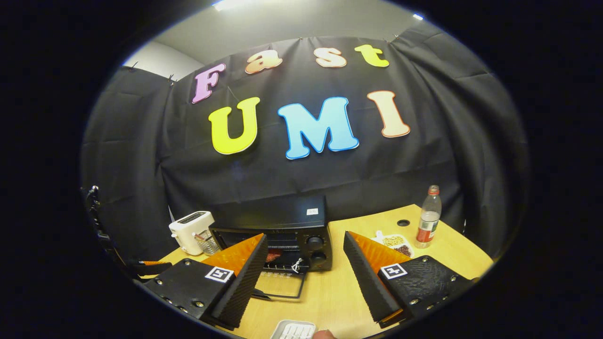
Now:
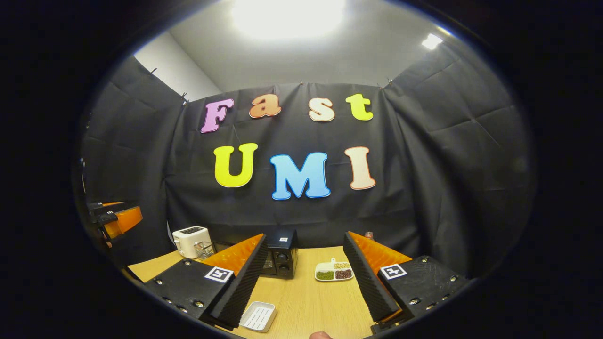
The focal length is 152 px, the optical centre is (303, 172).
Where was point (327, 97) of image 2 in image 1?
[333, 47]
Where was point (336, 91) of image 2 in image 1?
[341, 42]
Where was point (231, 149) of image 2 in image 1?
[228, 109]
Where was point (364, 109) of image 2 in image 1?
[378, 57]
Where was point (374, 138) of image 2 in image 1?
[396, 83]
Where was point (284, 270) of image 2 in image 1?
[319, 261]
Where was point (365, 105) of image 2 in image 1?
[378, 54]
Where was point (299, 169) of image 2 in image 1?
[316, 118]
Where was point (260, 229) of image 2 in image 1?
[275, 201]
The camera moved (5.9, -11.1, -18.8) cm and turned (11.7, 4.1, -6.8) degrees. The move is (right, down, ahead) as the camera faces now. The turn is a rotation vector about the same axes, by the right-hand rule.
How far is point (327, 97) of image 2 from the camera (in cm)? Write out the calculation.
Same point in image 1: (333, 47)
Lens distortion: too large to triangulate
Estimated depth ≈ 100.8 cm
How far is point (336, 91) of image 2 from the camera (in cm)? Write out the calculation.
Same point in image 1: (341, 42)
Lens distortion: too large to triangulate
Estimated depth ≈ 103.1 cm
